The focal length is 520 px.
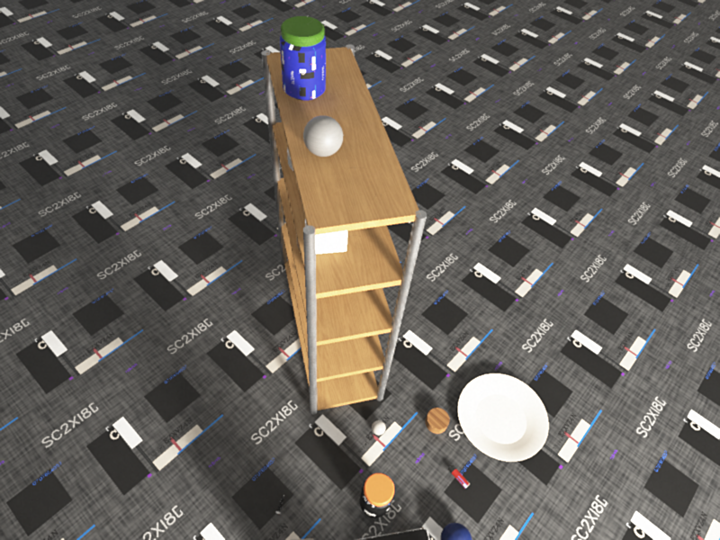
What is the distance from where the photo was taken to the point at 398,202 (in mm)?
708

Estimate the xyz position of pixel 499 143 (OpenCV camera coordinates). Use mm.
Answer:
(475, -429, 1760)

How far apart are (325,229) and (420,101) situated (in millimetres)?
1353

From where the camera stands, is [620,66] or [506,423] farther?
[620,66]

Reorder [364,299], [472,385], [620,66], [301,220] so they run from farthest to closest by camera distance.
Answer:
1. [620,66]
2. [472,385]
3. [364,299]
4. [301,220]

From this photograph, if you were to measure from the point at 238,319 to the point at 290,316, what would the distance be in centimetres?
12.8

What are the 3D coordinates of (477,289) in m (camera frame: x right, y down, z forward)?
(0.313, 0.052, 1.383)

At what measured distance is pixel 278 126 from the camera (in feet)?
3.359

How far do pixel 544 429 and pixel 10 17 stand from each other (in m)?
2.413

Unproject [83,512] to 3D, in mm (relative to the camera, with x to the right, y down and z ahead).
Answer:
(-535, 468, 1001)

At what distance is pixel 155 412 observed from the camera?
44.39 inches

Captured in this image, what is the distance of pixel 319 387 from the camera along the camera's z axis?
1173 millimetres

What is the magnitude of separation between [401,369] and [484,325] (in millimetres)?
253

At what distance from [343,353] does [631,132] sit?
1.428 m

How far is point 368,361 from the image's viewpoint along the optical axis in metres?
1.056

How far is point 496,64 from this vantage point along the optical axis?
6.754 feet

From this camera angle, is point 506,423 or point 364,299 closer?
point 364,299

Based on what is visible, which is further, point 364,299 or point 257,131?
point 257,131

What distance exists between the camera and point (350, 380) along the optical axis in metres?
1.189

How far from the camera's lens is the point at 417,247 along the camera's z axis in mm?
744

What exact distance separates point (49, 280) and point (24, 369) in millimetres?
249

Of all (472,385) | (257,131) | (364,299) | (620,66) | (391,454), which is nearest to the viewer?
(364,299)

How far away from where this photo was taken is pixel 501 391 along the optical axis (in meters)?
1.201
